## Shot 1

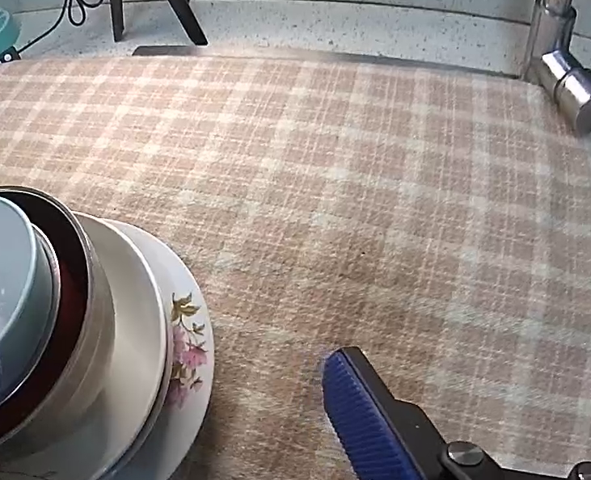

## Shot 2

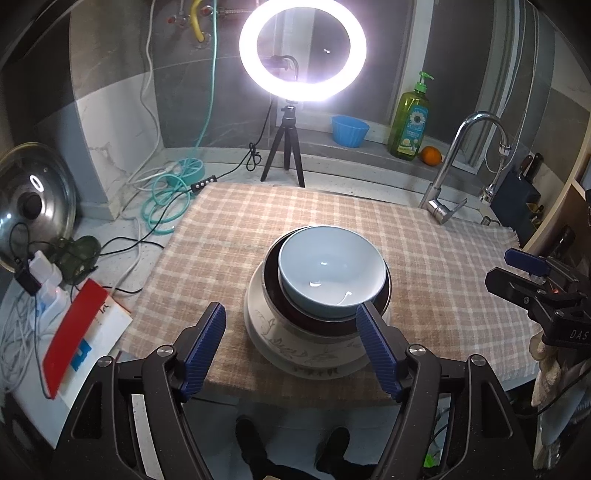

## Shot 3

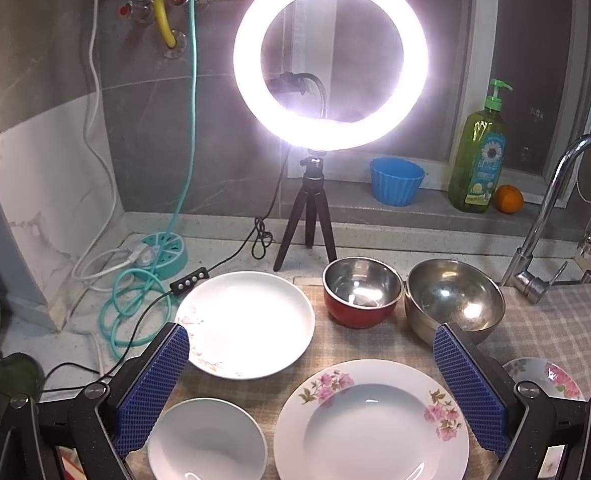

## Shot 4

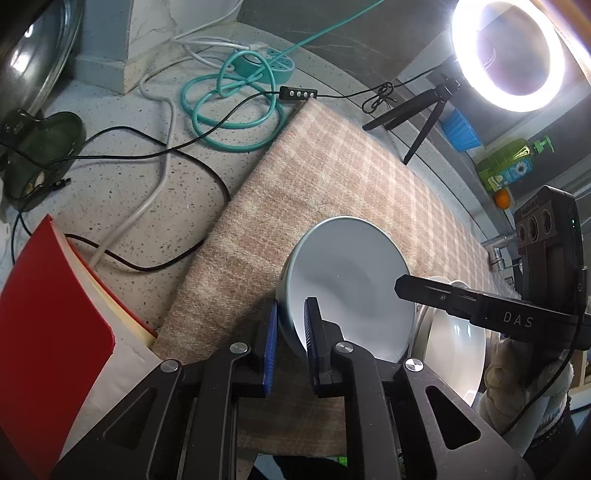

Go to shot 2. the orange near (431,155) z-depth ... 57.8 cm
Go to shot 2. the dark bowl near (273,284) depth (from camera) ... 22.1 cm
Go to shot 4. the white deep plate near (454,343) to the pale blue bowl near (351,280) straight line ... 18.9 cm
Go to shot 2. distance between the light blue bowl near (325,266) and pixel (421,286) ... 25.0 cm
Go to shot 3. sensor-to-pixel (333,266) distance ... 43.7 cm
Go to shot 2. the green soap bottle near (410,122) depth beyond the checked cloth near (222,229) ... 9.4 cm
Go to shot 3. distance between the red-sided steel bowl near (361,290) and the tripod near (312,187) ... 17.2 cm
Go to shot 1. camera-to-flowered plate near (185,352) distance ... 25.8 cm
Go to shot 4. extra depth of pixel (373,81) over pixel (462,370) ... 15.7 cm
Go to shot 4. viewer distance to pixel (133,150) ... 18.2 cm
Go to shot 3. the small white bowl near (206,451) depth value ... 25.5 cm
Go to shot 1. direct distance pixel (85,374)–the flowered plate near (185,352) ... 7.4 cm
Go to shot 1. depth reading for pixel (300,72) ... 40.5 cm
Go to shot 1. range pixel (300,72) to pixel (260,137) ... 8.2 cm
